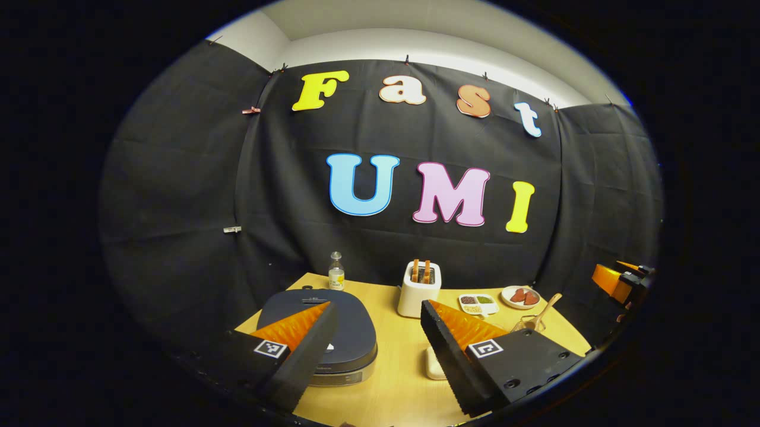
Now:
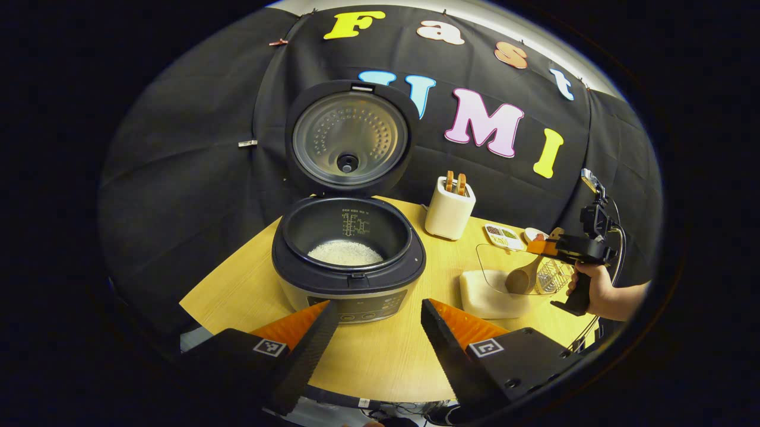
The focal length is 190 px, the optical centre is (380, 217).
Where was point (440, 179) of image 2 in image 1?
[409, 266]
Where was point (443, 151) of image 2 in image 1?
[414, 233]
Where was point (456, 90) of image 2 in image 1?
[420, 165]
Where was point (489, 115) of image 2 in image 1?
[454, 186]
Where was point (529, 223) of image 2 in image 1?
[510, 279]
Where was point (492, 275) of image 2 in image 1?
hidden
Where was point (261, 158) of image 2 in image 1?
[246, 244]
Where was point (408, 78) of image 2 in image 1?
[373, 159]
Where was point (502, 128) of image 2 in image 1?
[468, 198]
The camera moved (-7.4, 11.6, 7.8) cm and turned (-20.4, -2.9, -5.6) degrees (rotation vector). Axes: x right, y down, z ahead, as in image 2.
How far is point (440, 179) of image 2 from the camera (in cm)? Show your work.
Match in image 1: (409, 266)
Lens distortion: too large to triangulate
Estimated depth ≈ 64.1 cm
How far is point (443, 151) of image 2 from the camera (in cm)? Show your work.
Match in image 1: (414, 233)
Lens distortion: too large to triangulate
Estimated depth ≈ 71.8 cm
